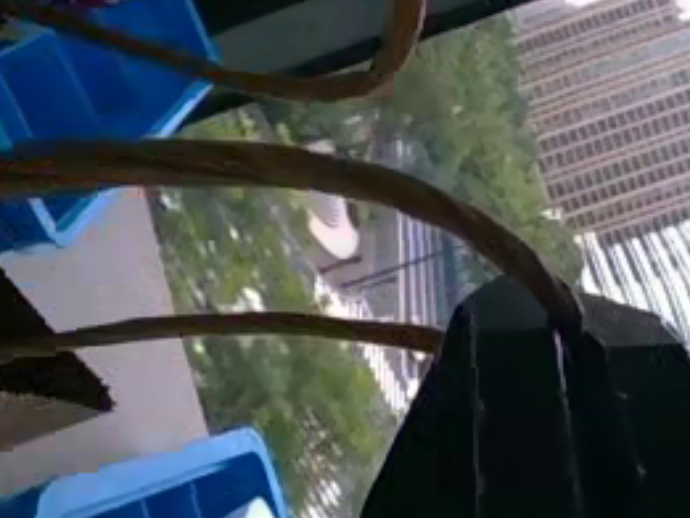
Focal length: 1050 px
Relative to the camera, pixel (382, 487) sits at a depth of 7.2 cm.
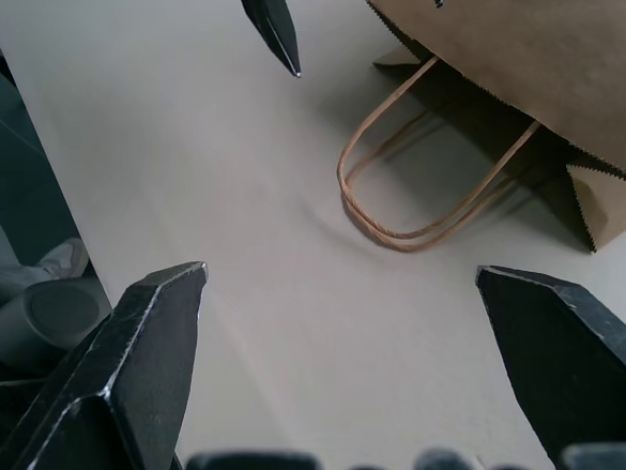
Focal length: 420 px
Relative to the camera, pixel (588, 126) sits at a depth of 20.9 cm.
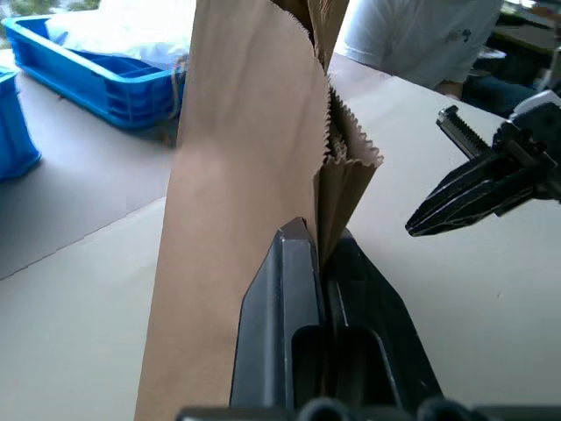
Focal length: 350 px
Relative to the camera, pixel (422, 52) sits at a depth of 87.2 cm.
